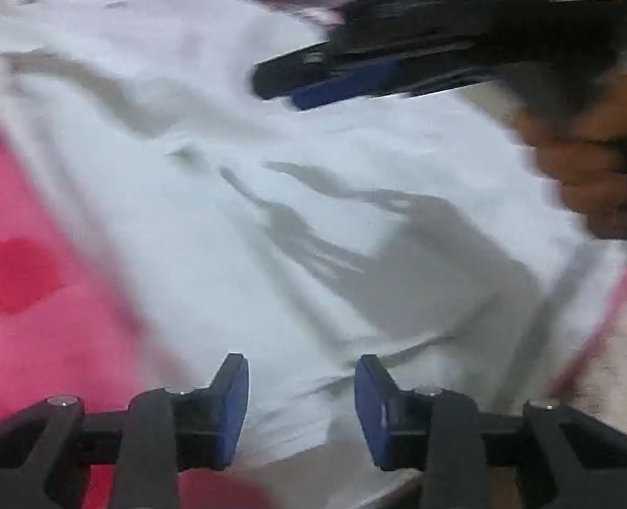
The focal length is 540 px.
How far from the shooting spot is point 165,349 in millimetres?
196

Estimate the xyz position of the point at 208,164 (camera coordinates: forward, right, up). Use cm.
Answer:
(29.6, -5.9, 5.1)

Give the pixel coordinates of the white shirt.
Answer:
[296, 181]

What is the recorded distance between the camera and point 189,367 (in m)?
0.19

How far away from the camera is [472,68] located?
0.725 feet

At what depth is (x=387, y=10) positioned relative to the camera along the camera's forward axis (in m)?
0.19

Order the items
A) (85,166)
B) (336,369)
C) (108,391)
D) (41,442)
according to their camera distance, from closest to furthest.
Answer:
1. (41,442)
2. (108,391)
3. (336,369)
4. (85,166)

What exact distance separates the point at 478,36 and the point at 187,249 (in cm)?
15.7

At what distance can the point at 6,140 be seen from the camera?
27.3 centimetres

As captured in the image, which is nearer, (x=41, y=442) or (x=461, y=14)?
(x=41, y=442)

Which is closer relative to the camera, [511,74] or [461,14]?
[461,14]

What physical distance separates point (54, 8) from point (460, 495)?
52.8 cm

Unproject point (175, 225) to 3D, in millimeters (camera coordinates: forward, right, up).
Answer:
(251, -66, 14)

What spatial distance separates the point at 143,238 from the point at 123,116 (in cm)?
10.2

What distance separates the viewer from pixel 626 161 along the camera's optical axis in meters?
0.20

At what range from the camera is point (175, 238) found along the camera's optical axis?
244mm

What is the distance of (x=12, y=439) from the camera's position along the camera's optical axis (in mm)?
80

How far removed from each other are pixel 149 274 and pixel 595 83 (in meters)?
0.21
